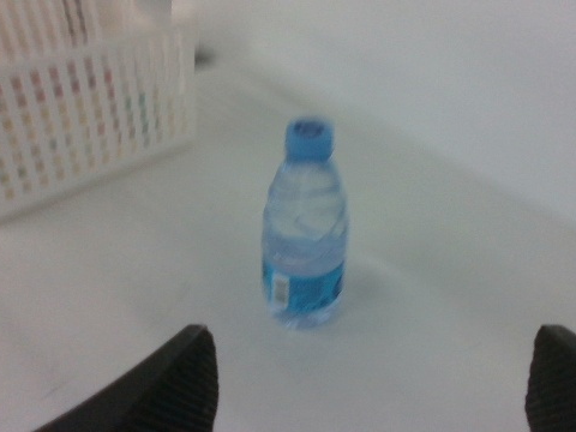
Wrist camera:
Find the distance between the dustbin and the camera.
[A] 283 mm
[B] 494 mm
B
Please give distance of the dustbin at (72, 108) from the bottle at (306, 228).
[A] 275 mm
[B] 563 mm
[C] 2367 mm
[D] 1155 mm
A
The bottle — how wide is it in reality?
[A] 163 mm
[B] 62 mm
[C] 38 mm
[D] 100 mm
B
